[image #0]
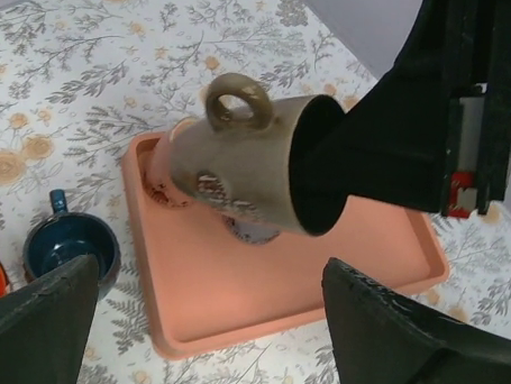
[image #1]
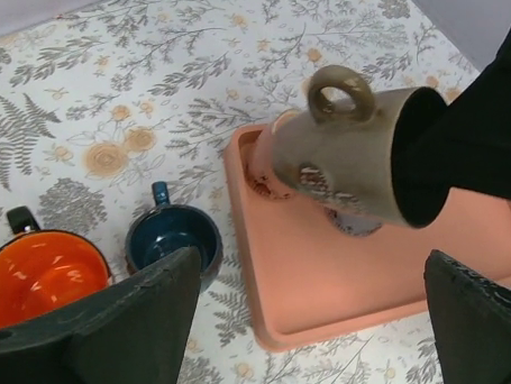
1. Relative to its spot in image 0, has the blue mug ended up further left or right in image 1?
Right
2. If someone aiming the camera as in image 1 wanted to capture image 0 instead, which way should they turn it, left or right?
Right
